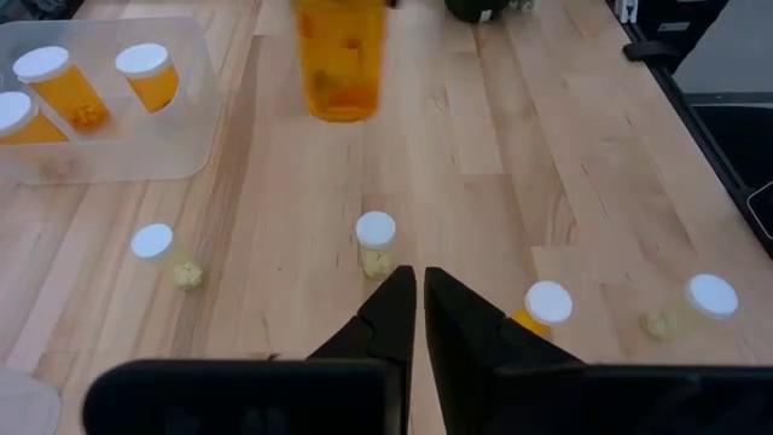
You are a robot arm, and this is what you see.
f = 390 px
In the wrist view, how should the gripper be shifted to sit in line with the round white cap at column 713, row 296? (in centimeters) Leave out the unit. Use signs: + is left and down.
(-18.8, 6.9)
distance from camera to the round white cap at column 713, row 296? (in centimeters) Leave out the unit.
23.7
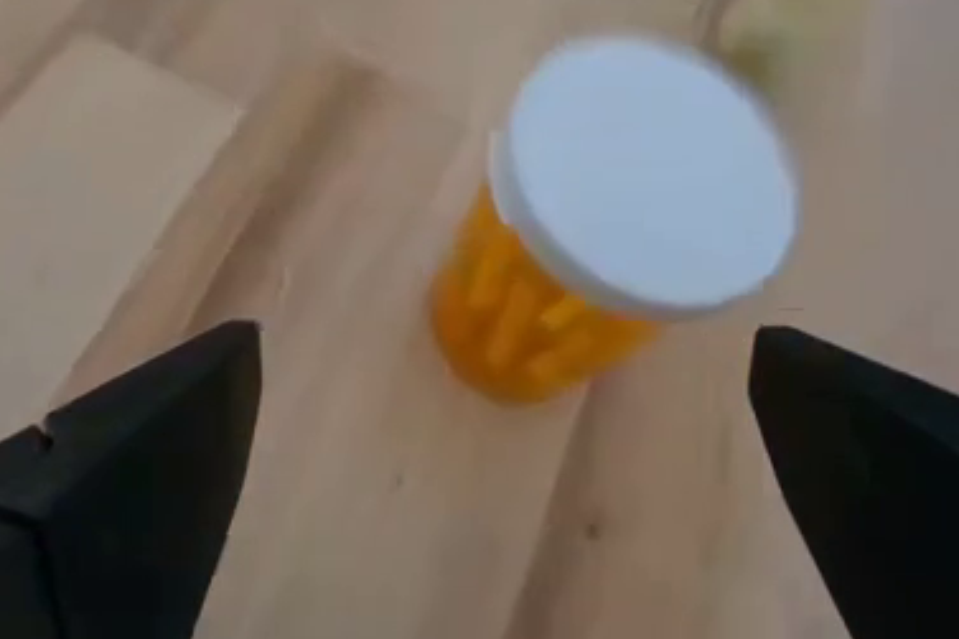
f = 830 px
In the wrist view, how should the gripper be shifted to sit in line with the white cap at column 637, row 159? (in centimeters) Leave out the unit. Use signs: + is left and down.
(-1.8, -2.4)
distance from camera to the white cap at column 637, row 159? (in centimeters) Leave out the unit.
12.0
